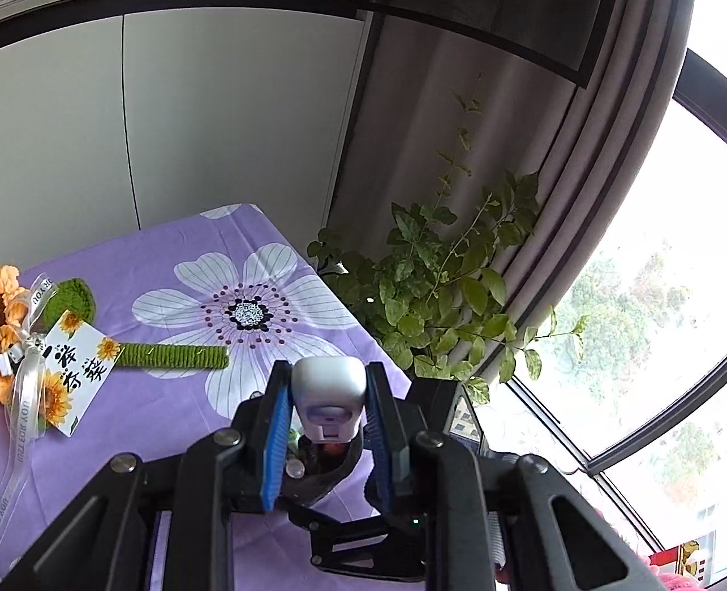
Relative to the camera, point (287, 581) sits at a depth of 20.5 cm.
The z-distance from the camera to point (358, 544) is 19.7 cm.
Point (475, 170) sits 65.7 cm from the camera.
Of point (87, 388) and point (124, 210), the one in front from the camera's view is point (87, 388).
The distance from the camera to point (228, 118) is 59.5 cm.
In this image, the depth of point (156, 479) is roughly 6.3 cm.
